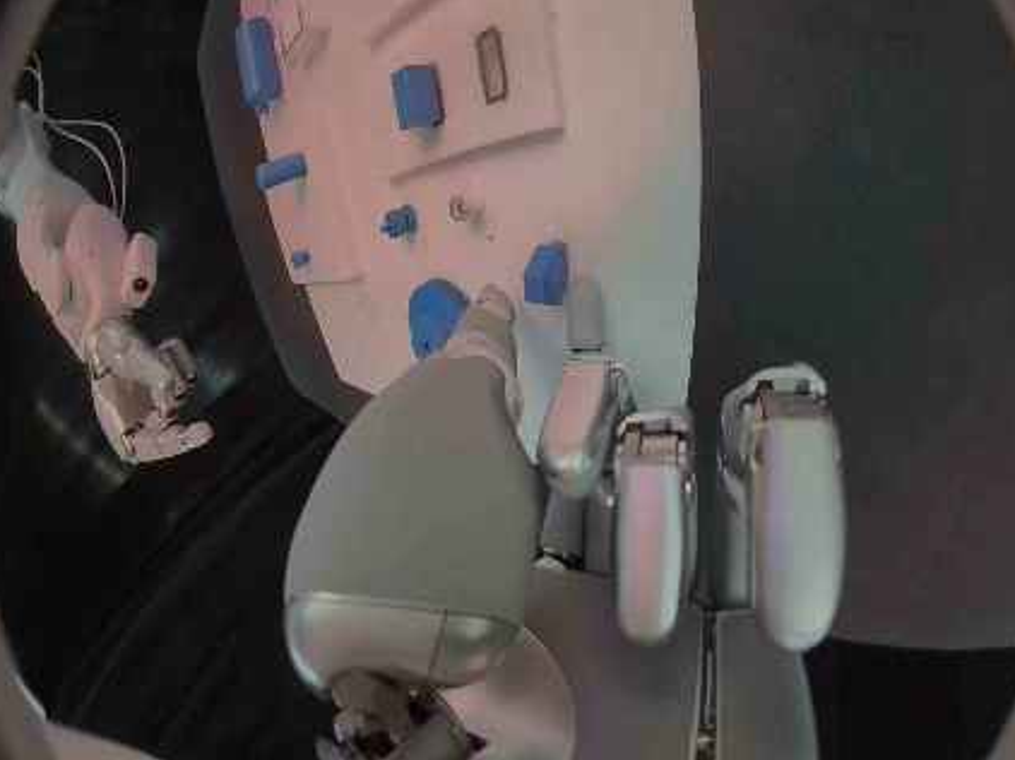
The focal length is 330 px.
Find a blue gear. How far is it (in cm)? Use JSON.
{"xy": [434, 306], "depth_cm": 18.4}
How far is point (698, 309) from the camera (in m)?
0.120
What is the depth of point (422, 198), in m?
0.169
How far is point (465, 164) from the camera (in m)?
0.145
